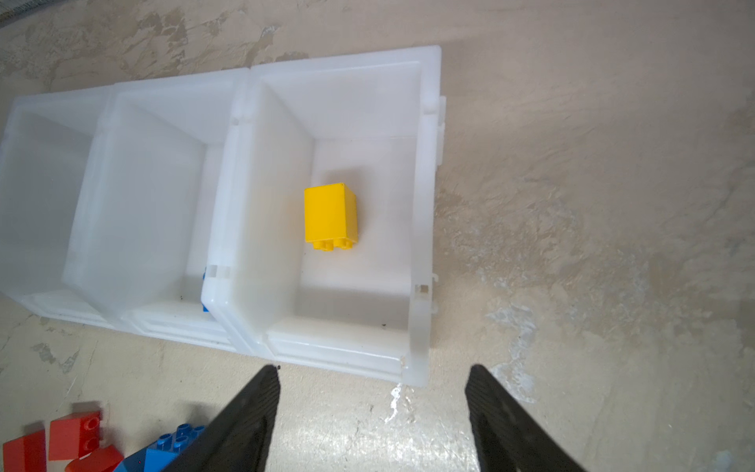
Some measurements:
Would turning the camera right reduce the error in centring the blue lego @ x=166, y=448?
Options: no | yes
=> no
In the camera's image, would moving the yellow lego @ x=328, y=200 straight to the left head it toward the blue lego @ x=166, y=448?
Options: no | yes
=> yes
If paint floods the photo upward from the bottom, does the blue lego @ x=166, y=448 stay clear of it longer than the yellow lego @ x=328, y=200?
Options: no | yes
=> no
